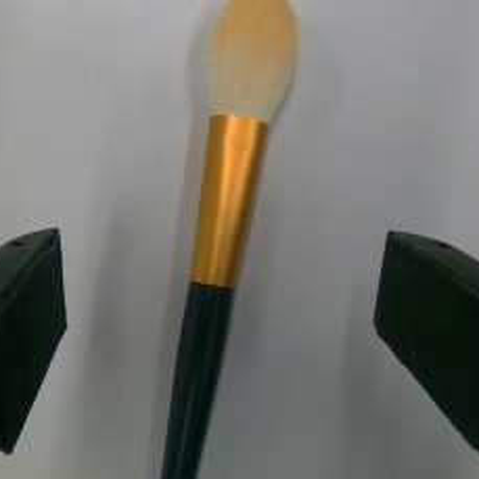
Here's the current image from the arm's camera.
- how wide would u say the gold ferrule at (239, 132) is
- 1.5 centimetres
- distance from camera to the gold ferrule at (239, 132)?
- 12.0 centimetres
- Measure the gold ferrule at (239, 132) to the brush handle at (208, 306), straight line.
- 4.7 centimetres
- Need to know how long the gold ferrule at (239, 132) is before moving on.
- 4.5 centimetres
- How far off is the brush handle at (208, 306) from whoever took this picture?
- 12.3 centimetres
